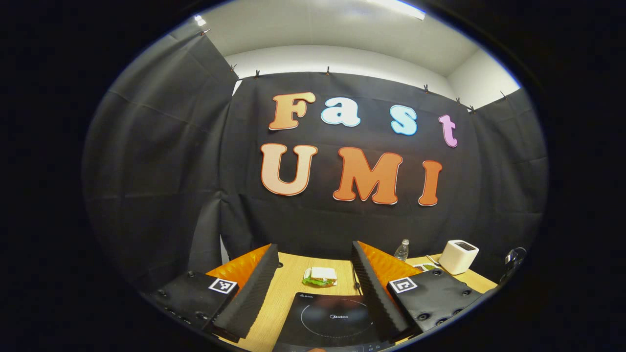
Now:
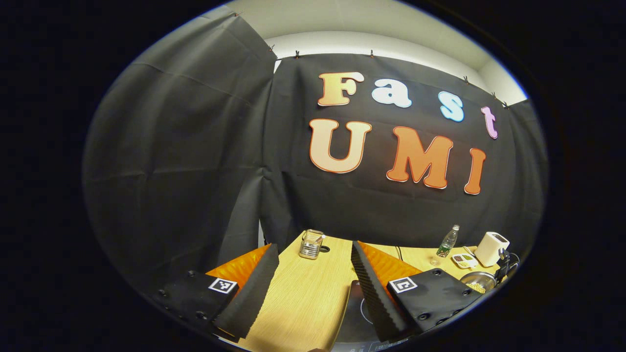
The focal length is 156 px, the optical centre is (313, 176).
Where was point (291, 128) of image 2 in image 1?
[246, 152]
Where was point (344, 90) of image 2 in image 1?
[294, 112]
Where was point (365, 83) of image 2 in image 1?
[316, 104]
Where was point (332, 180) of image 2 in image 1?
[283, 202]
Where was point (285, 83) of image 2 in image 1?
[242, 106]
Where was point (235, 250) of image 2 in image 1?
[201, 265]
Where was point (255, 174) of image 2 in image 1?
[213, 197]
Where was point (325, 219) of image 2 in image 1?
[279, 238]
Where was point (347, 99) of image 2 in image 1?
[296, 122]
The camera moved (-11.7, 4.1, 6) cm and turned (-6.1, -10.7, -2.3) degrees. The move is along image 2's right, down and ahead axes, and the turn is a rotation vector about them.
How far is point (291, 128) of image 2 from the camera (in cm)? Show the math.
Match in image 1: (246, 152)
Lens distortion: too large to triangulate
Depth by eye ≈ 89.1 cm
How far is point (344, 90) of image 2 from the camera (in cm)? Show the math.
Match in image 1: (294, 112)
Lens distortion: too large to triangulate
Depth by eye ≈ 76.6 cm
